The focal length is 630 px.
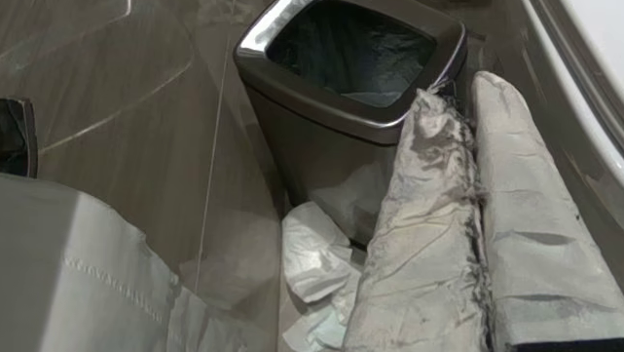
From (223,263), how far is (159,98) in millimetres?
188

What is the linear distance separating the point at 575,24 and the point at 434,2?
727mm

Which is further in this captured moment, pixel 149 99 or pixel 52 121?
pixel 149 99

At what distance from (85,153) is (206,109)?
0.846 feet

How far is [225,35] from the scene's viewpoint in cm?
74.0

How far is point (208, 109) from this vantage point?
25.11 inches

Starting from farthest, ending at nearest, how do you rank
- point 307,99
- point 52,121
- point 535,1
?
point 307,99, point 535,1, point 52,121

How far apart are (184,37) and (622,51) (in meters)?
0.377

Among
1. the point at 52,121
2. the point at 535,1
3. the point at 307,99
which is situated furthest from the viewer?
the point at 307,99

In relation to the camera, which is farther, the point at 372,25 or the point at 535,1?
the point at 372,25

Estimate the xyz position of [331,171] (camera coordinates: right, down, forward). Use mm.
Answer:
(25, -6, 735)

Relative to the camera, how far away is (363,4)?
2.402 ft

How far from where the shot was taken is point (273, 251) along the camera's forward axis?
2.735 feet

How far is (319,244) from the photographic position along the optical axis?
33.12 inches

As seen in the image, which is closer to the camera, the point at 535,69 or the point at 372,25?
the point at 535,69

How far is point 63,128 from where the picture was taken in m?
0.369

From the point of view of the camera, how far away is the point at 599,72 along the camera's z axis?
1.365 ft

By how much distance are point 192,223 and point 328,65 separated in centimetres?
32.5

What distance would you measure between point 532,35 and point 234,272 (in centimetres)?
36.9

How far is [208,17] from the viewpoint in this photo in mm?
676

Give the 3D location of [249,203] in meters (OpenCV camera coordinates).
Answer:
(-0.068, 0.030, 0.755)

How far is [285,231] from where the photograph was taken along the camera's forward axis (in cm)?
87.3

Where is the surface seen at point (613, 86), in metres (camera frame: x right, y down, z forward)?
(0.204, -0.060, 0.404)
